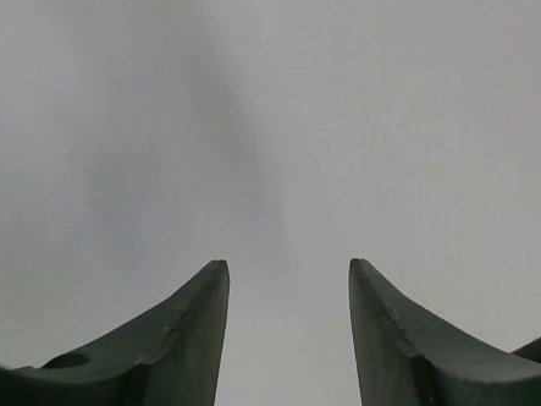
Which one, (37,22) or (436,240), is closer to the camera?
(37,22)

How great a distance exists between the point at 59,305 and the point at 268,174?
0.444 ft

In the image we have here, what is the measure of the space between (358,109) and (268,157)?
2.33 inches

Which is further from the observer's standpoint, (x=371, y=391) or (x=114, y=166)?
(x=114, y=166)

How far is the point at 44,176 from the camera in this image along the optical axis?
25.7 centimetres

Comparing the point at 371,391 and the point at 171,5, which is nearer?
the point at 371,391

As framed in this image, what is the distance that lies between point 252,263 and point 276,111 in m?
0.087

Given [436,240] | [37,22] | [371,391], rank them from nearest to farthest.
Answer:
[371,391] < [37,22] < [436,240]

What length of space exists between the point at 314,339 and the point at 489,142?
6.34 inches

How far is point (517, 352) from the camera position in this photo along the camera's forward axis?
0.305m

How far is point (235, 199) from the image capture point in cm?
27.0

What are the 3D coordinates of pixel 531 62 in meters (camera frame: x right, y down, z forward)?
(0.161, -0.086, 0.287)

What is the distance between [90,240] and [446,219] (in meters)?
0.208

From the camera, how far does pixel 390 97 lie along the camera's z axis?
0.276 m

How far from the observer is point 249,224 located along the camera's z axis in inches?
10.74

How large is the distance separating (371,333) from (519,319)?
0.789 feet

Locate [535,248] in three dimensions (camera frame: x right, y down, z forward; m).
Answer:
(0.172, 0.030, 0.299)

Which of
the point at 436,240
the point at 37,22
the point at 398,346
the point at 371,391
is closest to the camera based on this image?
the point at 398,346

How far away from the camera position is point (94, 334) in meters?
0.266

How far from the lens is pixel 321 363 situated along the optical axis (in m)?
0.288

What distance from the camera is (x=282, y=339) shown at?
28.3cm

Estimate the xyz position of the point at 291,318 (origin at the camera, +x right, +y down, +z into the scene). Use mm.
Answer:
(12, 69, 282)

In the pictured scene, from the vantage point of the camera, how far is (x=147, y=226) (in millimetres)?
266
